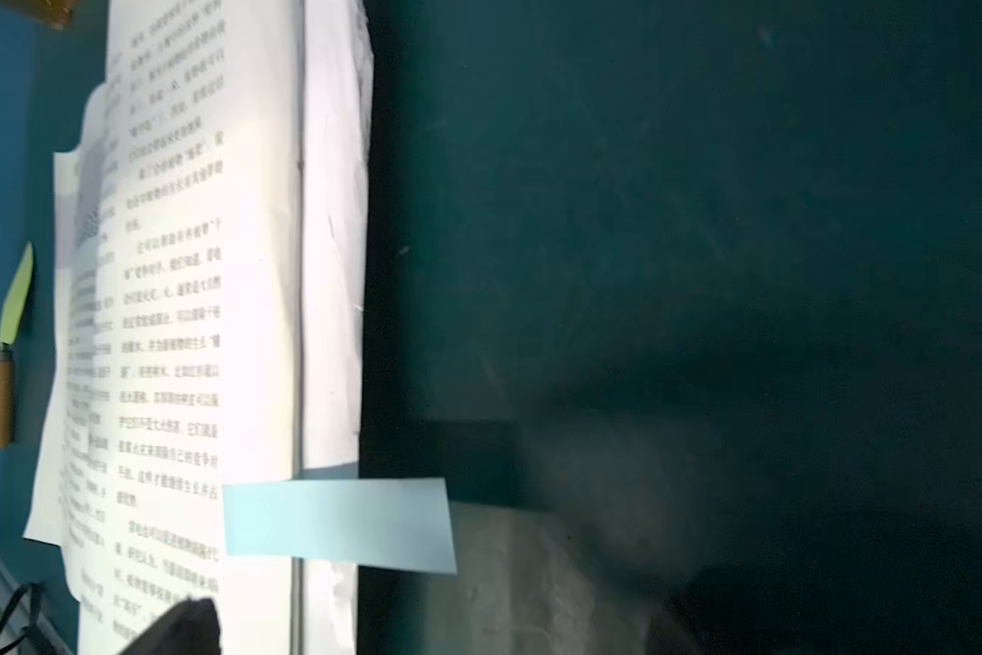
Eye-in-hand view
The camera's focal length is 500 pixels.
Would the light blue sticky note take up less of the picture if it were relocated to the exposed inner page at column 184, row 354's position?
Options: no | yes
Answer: yes
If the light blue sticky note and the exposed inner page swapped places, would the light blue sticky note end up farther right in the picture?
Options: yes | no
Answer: no
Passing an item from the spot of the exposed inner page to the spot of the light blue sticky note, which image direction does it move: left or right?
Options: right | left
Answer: right
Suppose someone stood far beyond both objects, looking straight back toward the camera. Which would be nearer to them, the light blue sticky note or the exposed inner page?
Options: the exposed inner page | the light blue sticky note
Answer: the exposed inner page
